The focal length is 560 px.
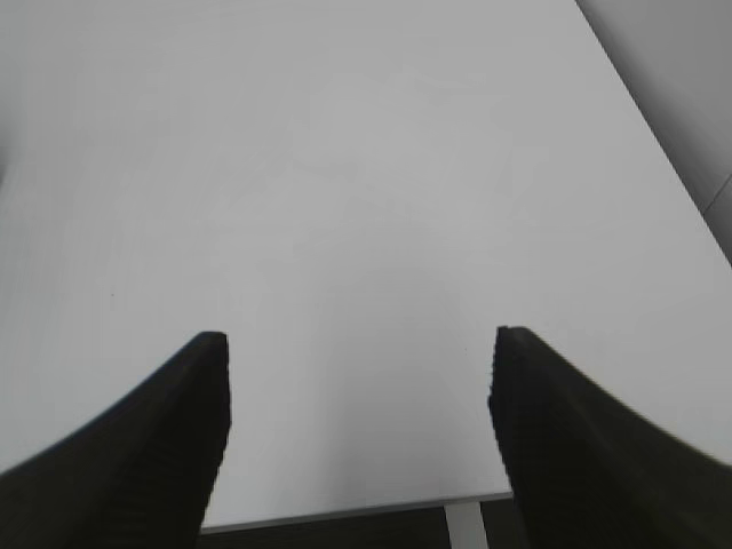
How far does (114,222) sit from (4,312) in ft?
0.32

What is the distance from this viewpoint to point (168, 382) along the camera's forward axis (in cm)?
9.4

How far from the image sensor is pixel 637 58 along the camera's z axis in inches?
22.79

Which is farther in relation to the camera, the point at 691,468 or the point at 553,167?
the point at 553,167

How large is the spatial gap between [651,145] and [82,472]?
1.726 feet

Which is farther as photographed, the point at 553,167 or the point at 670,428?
the point at 553,167

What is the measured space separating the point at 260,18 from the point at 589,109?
1.157 ft

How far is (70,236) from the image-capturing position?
1.421ft

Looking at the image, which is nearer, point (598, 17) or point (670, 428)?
point (670, 428)

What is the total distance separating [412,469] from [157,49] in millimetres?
476

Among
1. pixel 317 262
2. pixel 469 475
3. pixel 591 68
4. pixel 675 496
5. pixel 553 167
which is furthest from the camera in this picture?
pixel 591 68

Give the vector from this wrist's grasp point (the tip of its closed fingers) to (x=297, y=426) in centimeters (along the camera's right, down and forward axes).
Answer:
(-4.3, 8.1, 22.7)

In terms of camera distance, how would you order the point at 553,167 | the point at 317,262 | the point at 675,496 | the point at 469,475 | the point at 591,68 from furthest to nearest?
the point at 591,68 > the point at 553,167 > the point at 317,262 > the point at 469,475 > the point at 675,496

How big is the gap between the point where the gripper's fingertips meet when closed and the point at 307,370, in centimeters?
25.7

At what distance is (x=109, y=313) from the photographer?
1.289 ft

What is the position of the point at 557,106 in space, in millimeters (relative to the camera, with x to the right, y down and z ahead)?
(176, -137, 526)

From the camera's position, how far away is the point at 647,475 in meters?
0.07

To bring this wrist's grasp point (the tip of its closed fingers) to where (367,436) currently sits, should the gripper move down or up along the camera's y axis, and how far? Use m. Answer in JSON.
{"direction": "down", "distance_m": 0.086}

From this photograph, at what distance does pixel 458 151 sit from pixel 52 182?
0.34 metres

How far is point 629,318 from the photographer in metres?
0.39

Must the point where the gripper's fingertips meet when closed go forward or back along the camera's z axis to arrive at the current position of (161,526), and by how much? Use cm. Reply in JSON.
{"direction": "back", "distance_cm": 3.7}

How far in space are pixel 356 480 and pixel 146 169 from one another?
30.7 cm

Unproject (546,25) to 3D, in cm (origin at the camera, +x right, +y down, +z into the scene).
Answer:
(18.9, -24.3, 60.3)

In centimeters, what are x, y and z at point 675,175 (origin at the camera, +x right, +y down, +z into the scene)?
(25.8, -6.6, 47.6)

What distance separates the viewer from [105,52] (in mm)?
570

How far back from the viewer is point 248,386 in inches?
14.28

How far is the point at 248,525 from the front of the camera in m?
0.32
